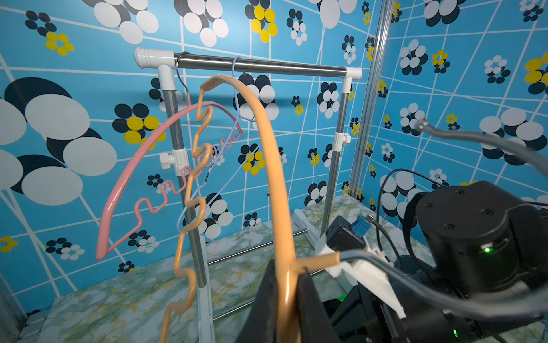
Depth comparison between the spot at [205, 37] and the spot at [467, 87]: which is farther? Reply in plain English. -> Comparing how far the spot at [205, 37] and the spot at [467, 87] are from the camera, the farther is the spot at [467, 87].
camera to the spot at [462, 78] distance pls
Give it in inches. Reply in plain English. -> The spot at [462, 78] is at a depth of 24.3 inches.
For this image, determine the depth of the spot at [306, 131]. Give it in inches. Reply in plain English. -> Looking through the camera, the spot at [306, 131] is about 31.0 inches away.
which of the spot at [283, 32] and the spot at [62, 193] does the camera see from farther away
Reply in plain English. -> Of the two, the spot at [283, 32] and the spot at [62, 193], the farther is the spot at [283, 32].
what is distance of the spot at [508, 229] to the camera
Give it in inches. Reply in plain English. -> The spot at [508, 229] sits 5.2 inches from the camera.
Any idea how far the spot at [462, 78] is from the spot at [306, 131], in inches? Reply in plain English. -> The distance separating the spot at [462, 78] and the spot at [306, 131] is roughly 20.7 inches.
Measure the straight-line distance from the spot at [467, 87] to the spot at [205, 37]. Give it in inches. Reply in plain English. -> The vector from the spot at [467, 87] to the spot at [205, 37] has a length of 31.6 inches.
